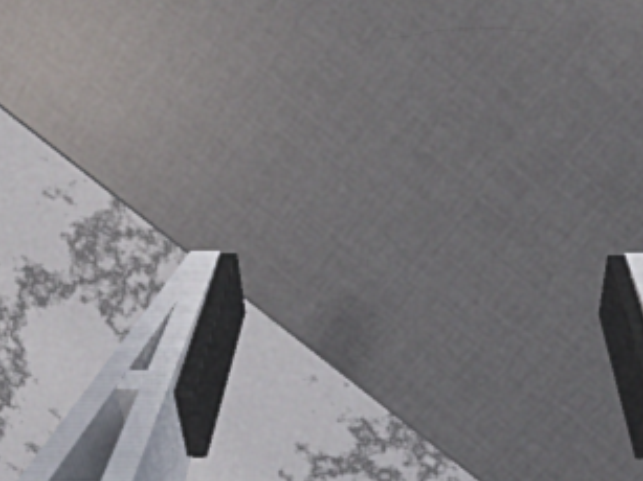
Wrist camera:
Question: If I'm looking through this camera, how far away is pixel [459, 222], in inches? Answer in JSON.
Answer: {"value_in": 8}

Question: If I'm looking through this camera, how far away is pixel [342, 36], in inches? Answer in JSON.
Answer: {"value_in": 8}

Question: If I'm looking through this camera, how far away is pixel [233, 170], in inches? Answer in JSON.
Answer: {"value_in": 9}

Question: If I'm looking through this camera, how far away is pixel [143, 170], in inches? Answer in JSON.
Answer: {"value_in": 9}

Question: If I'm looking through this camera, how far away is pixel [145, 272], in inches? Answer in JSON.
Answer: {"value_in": 48}

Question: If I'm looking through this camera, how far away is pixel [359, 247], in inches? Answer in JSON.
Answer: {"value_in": 9}

